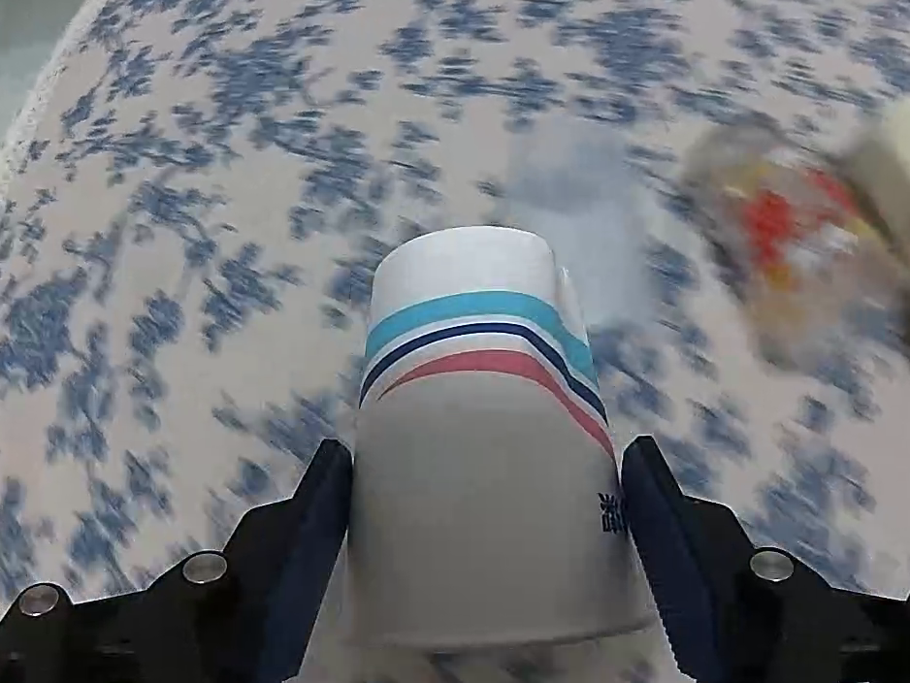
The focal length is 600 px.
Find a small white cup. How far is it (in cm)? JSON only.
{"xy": [488, 528], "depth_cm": 9.9}
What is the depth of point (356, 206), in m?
0.280
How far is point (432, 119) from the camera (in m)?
0.309
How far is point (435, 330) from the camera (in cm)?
11.8
